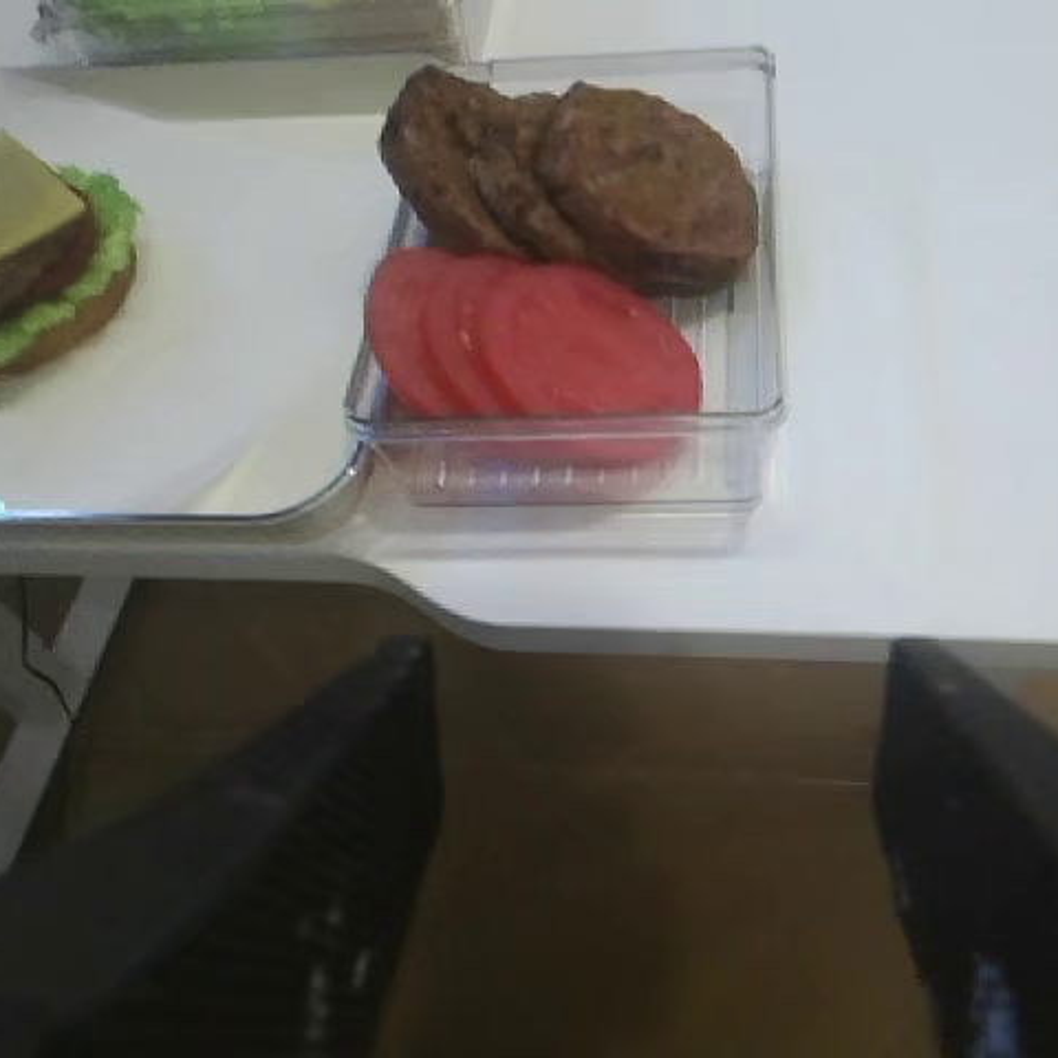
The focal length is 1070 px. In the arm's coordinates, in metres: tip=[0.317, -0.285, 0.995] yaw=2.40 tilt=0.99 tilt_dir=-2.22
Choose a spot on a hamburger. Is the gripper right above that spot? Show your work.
Hamburger: pixel (42, 236)
Spot straight below the gripper: (748, 1008)
Gap right in the picture ≈ -0.240 m
Gap up in the picture ≈ 0.250 m
Picture right, in the arm's axes = (cos(yaw), sin(yaw)) = (cos(2.40), sin(2.40)) = (-0.737, 0.675)
Picture up, in the arm's axes = (-sin(yaw), cos(yaw)) = (-0.675, -0.737)
Move = gap right × picture right + gap up × picture up = -0.240 × (-0.737, 0.675) + 0.250 × (-0.675, -0.737) = (0.008, -0.346) m
Target = tip + move = (0.317, -0.285) + (0.008, -0.346) = (0.325, -0.631) m
Distance to move = √(0.008² + (-0.346)²) = 0.346 m
Lined up (within 0.02 m)? 0.346 ≥ 0.02, so no
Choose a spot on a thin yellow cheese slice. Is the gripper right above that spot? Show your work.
Thin yellow cheese slice: pixel (12, 199)
Spot straight below the gripper: (748, 1008)
Gap right in the picture ≈ -0.256 m
Gap up in the picture ≈ 0.269 m
Picture right, in the arm's axes = (cos(yaw), sin(yaw)) = (cos(2.40), sin(2.40)) = (-0.737, 0.675)
Picture up, in the arm's axes = (-sin(yaw), cos(yaw)) = (-0.675, -0.737)
Move = gap right × picture right + gap up × picture up = -0.256 × (-0.737, 0.675) + 0.269 × (-0.675, -0.737) = (0.007, -0.371) m
Target = tip + move = (0.317, -0.285) + (0.007, -0.371) = (0.324, -0.656) m
Distance to move = √(0.007² + (-0.371)²) = 0.371 m
Lined up (within 0.02 m)? 0.371 ≥ 0.02, so no
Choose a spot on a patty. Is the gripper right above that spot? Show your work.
Patty: pixel (653, 188)
Spot straight below the gripper: (748, 1008)
Gap right in the picture ≈ -0.021 m
Gap up in the picture ≈ 0.270 m
Picture right, in the arm's axes = (cos(yaw), sin(yaw)) = (cos(2.40), sin(2.40)) = (-0.737, 0.675)
Picture up, in the arm's axes = (-sin(yaw), cos(yaw)) = (-0.675, -0.737)
Move = gap right × picture right + gap up × picture up = -0.021 × (-0.737, 0.675) + 0.270 × (-0.675, -0.737) = (-0.167, -0.213) m
Target = tip + move = (0.317, -0.285) + (-0.167, -0.213) = (0.150, -0.498) m
Distance to move = √((-0.167)² + (-0.213)²) = 0.271 m
Lined up (within 0.02 m)? 0.271 ≥ 0.02, so no
